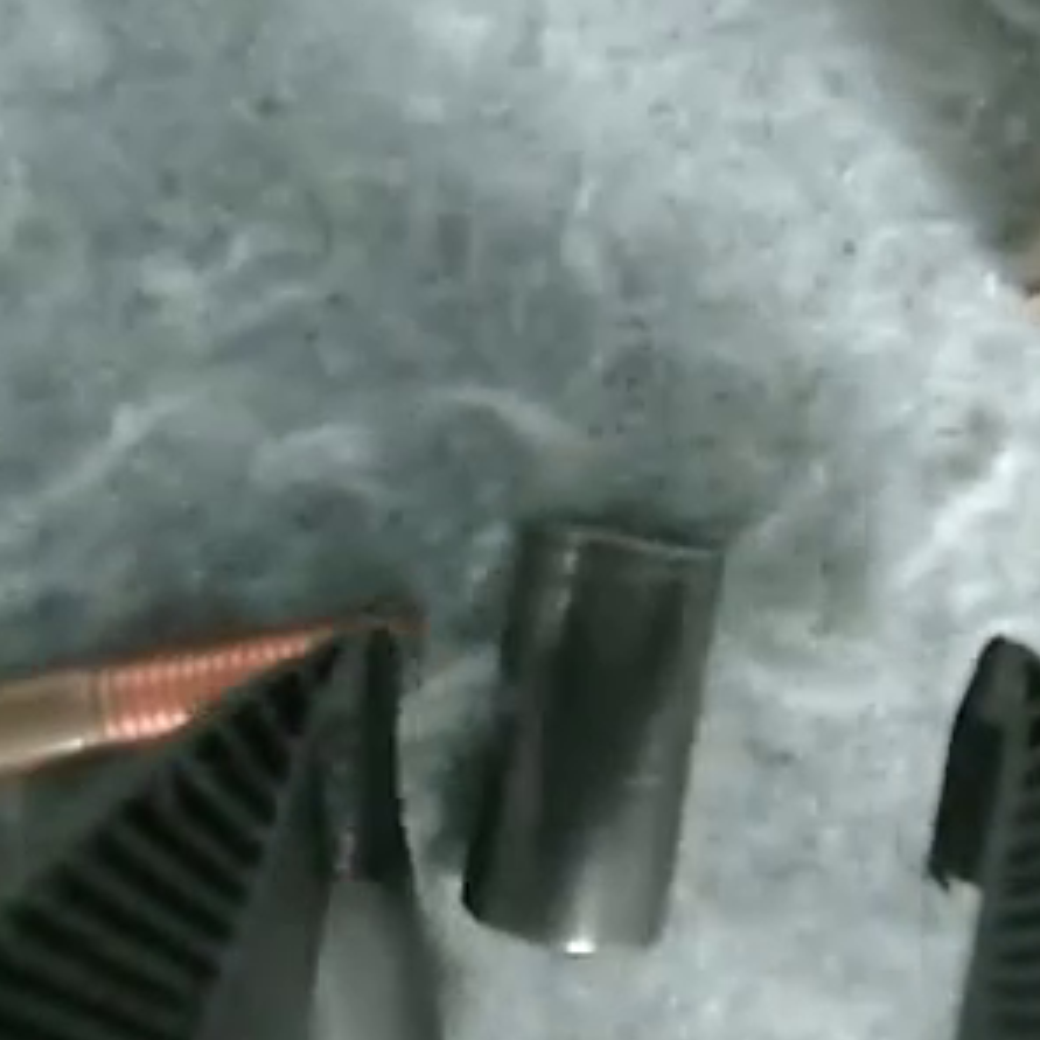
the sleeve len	1.3 inches
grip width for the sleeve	0.7 inches
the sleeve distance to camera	5.1 inches
